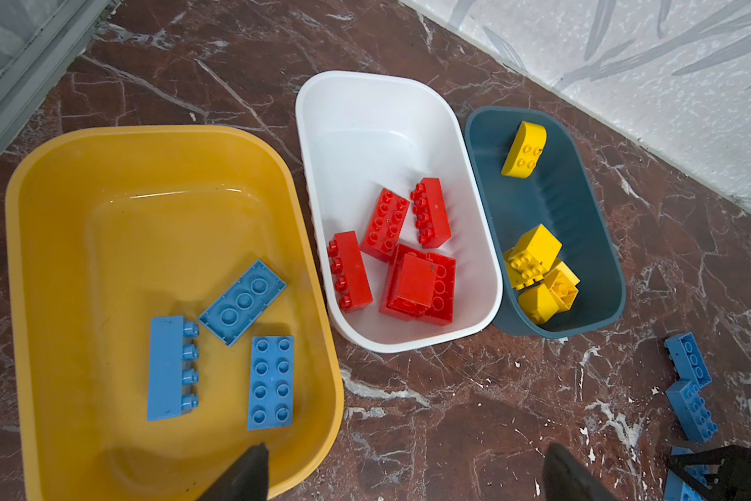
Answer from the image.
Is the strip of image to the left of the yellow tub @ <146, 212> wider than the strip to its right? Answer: No.
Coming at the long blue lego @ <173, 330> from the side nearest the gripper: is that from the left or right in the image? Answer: Right.
